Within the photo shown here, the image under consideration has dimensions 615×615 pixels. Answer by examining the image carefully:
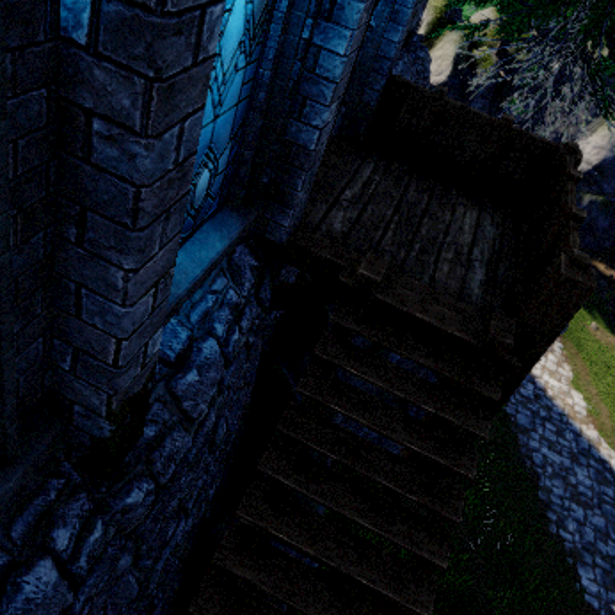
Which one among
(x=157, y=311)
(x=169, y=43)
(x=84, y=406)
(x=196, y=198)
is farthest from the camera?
(x=196, y=198)

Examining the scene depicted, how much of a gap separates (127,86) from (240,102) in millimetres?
2365

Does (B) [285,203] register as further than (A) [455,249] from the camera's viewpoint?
No

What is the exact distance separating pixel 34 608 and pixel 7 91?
9.89ft

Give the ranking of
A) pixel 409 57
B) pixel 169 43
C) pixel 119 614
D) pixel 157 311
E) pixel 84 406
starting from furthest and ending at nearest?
pixel 409 57 → pixel 119 614 → pixel 84 406 → pixel 157 311 → pixel 169 43

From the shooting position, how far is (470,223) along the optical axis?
7.56 m

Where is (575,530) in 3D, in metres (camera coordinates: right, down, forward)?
(6.47, 5.21, 14.59)

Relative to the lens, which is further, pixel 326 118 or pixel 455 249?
pixel 455 249

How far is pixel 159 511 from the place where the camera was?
4880mm

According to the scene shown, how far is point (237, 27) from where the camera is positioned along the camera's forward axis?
354cm

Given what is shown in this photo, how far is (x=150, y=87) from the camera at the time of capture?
2020 millimetres

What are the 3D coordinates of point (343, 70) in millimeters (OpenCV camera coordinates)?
(322, -2126, 4778)

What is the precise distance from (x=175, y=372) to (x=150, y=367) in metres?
1.26

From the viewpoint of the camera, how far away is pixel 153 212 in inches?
99.2

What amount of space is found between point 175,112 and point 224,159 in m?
2.40

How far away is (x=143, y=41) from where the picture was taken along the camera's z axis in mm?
1912

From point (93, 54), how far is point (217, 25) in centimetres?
50

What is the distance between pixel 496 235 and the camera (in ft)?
24.7

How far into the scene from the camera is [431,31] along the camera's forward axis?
44.8 feet

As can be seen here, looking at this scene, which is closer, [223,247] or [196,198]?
[196,198]

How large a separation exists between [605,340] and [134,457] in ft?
64.7

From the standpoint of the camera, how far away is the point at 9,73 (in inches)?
74.8

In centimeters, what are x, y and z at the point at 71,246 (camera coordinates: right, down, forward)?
(-111, -31, 270)
